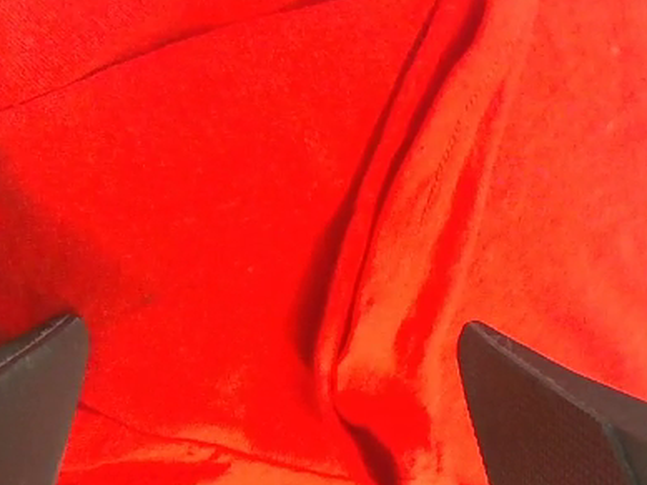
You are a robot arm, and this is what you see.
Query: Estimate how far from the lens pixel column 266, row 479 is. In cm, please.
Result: 16.9
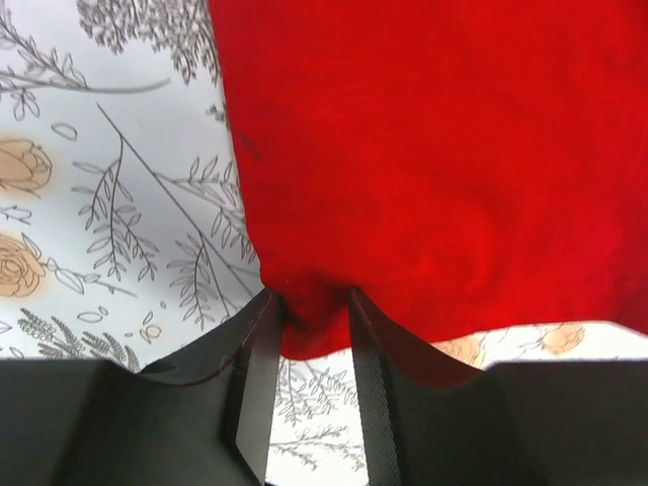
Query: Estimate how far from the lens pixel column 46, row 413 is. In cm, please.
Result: 3.1
